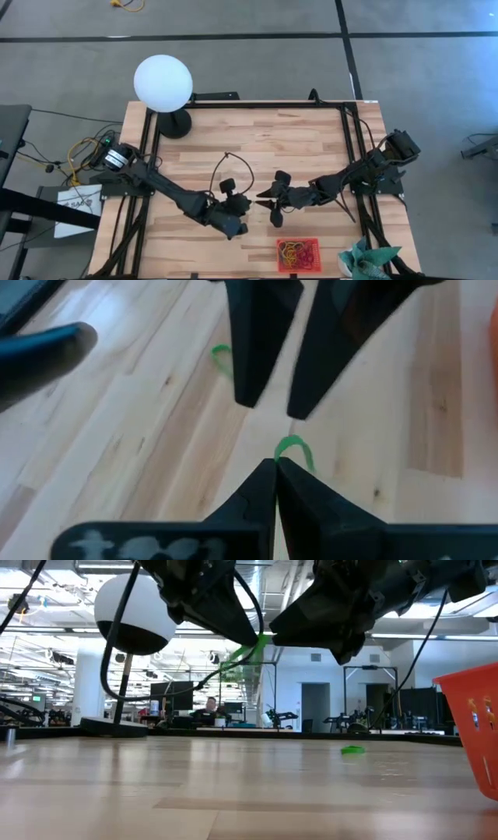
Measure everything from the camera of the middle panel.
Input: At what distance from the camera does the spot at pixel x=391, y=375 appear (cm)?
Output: 25.1 centimetres
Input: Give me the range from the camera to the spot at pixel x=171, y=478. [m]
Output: 0.247 metres
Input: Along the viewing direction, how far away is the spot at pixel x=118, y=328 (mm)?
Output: 377 millimetres
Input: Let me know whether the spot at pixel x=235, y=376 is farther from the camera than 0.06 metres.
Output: yes
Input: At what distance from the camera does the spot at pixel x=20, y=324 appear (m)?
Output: 0.429 metres
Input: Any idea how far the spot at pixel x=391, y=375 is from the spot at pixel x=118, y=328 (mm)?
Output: 342 millimetres
